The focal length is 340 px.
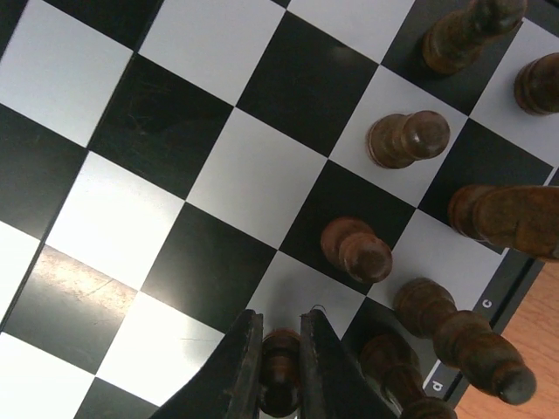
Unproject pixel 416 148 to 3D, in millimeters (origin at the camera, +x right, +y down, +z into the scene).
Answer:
(31, -14, 79)

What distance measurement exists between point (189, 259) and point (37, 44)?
0.248 feet

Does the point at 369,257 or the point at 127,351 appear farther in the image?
the point at 127,351

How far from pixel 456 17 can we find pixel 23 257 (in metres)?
0.140

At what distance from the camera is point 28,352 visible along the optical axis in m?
0.106

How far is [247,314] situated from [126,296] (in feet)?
0.143

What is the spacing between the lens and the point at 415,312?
0.098 metres

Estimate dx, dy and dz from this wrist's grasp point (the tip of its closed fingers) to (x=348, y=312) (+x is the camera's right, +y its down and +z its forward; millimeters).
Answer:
(21, -1, 13)

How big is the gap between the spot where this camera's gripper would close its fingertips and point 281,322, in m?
0.012

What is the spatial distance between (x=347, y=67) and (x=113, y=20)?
0.069 m

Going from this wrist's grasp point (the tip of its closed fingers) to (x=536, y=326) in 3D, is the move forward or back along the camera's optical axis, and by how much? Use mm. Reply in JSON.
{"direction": "forward", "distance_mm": 32}

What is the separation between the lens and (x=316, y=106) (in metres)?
0.101

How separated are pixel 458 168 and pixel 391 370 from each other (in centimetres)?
6.3

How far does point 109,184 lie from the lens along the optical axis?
10.1 cm

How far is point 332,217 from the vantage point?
0.344ft

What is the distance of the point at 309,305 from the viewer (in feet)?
0.352

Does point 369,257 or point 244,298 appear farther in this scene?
point 244,298

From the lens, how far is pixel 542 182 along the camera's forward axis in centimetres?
10.6

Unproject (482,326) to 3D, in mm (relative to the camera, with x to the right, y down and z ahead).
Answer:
(47, 28, 79)

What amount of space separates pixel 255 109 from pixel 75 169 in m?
0.056

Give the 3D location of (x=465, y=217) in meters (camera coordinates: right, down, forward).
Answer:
(0.053, 0.003, 0.097)

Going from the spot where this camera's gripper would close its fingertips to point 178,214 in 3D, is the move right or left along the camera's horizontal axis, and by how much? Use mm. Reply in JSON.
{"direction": "left", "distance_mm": 32}

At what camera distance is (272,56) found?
9.9 centimetres

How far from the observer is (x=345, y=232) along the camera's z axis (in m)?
0.094
